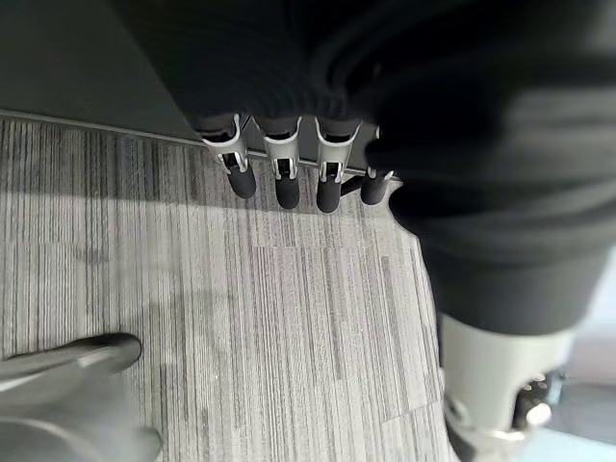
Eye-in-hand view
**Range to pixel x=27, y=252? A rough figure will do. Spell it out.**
four hundred seventy-six millimetres

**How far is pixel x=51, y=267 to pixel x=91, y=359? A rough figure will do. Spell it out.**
one hundred sixty-three millimetres

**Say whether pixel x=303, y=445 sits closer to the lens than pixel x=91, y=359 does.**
nope

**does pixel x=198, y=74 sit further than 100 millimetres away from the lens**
nope

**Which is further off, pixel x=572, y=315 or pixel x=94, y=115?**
pixel x=94, y=115

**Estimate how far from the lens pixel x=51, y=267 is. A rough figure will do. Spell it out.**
four hundred eighty-seven millimetres

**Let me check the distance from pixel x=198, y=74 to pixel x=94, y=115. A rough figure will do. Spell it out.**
three hundred sixty-five millimetres

